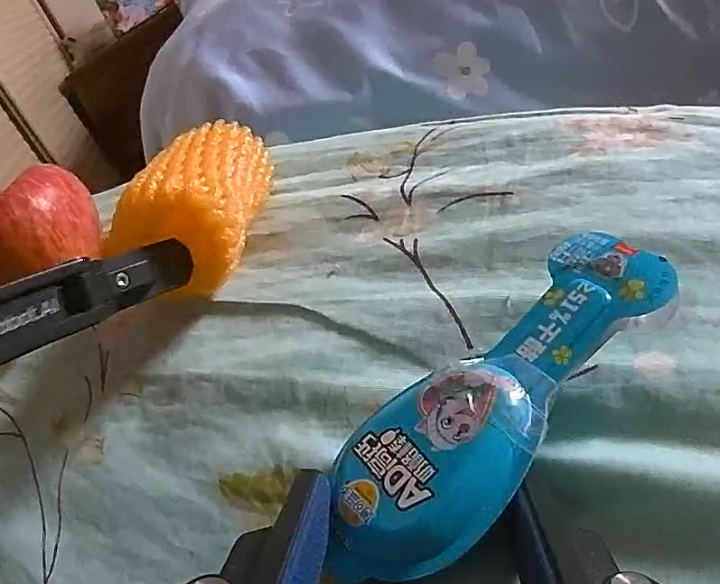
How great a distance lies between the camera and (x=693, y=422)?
104mm

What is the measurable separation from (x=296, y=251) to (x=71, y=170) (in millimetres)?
1669

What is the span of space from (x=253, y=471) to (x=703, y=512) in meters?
0.114

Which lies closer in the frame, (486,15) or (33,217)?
(33,217)

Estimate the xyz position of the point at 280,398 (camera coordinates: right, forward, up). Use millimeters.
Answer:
(-24, 162, -31)

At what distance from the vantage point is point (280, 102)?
1.147 feet

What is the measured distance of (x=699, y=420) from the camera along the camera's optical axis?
0.103 metres

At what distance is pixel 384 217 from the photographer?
0.204 meters

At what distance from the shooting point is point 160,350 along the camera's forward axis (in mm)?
209

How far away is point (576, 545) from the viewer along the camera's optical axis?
0.080 metres

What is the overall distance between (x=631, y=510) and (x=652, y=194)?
0.102 metres

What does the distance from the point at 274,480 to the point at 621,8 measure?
40.5 cm

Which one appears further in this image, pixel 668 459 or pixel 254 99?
pixel 254 99

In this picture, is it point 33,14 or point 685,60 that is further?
point 33,14

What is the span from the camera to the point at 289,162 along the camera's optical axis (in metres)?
0.272

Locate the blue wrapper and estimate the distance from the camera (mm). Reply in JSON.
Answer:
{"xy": [456, 444], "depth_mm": 99}

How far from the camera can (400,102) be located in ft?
1.149

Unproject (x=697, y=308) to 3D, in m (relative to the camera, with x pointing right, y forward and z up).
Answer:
(0.085, 0.122, -0.003)
